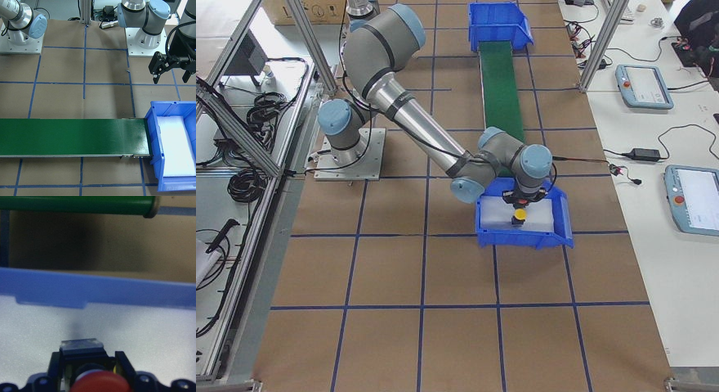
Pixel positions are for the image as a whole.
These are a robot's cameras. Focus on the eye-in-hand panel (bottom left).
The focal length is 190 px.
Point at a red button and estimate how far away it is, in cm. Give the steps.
Pixel: (99, 380)
Endpoints: (76, 381), (126, 381)
Size in pixels = 126 - 76 = 50 px
True size ≈ 3.1 cm
Depth = focal length * true size / size in pixels = 190 * 3.1 / 50 = 11.8 cm
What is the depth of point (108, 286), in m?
0.082
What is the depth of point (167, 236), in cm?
22.4
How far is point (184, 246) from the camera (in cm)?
22.5
